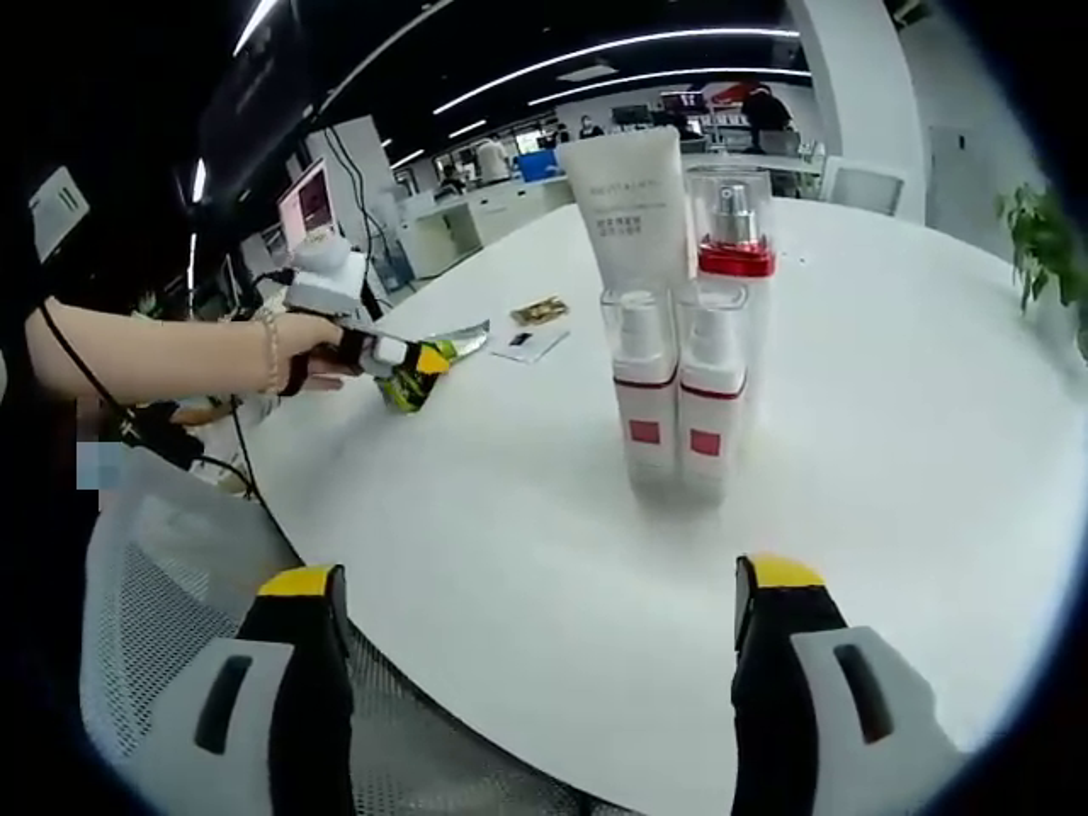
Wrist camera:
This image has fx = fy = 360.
Operator: is the red-collared pump bottle at [640, 330] over 50 millimeters wide
(yes/no)
Robot: No
Operator: Checking: how far is the white tube at [624, 177] from my camera right now? Use a full sentence.
Robot: The depth of the white tube at [624, 177] is 142 millimeters.
Operator: Depth of the red-collared pump bottle at [640, 330] from the viewer? Use a full sentence.
Robot: The distance between the lens and the red-collared pump bottle at [640, 330] is 142 millimeters.
